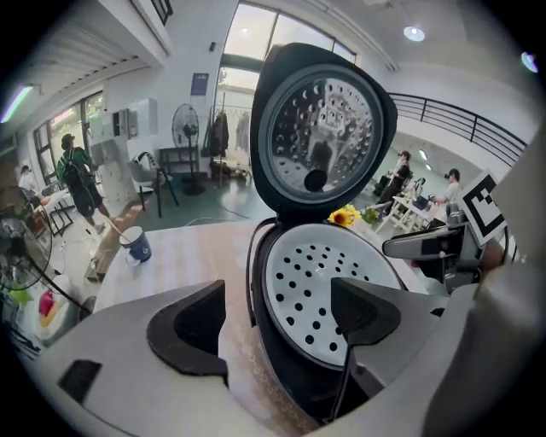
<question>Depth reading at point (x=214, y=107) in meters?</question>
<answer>1.91 meters</answer>
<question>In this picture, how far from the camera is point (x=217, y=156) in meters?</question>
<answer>2.32 meters</answer>
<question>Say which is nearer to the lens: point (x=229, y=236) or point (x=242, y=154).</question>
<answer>point (x=229, y=236)</answer>
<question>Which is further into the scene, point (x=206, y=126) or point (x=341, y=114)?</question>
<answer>point (x=206, y=126)</answer>
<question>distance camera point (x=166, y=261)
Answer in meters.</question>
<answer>0.30 meters</answer>
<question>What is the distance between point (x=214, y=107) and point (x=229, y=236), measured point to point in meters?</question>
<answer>2.83 meters</answer>
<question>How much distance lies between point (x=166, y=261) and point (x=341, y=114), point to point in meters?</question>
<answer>0.53 meters</answer>
